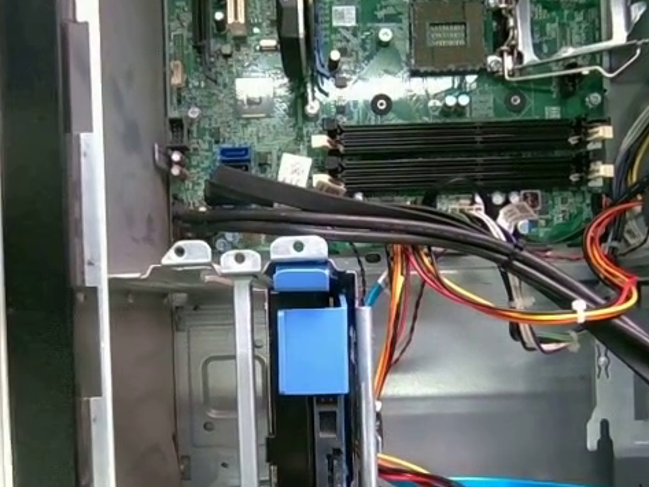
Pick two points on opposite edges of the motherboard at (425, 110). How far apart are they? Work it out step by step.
Actual span ≈ 24.4 cm
Opposite edges: (169, 110), (604, 110)
Span in pixels = 604 − 169 = 435 px
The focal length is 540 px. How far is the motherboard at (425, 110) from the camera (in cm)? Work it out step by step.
Depth = focal length × actual span ÷ span in pixels = 540 × 24.4 ÷ 435 = 30.3 cm
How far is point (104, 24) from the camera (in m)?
0.23
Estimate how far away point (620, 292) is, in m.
0.23
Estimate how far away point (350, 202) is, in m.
0.23
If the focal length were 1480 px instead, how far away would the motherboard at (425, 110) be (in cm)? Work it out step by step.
Depth = focal length × actual span ÷ span in pixels = 1480 × 24.4 ÷ 435 = 83.0 cm
